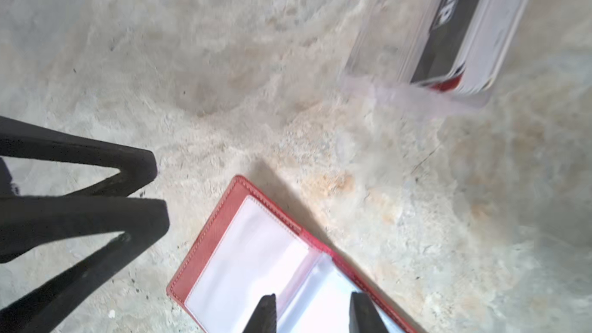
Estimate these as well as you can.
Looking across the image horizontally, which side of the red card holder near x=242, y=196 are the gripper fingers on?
right
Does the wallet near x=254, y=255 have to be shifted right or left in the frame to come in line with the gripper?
right
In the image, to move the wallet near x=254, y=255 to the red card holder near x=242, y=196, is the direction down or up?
up
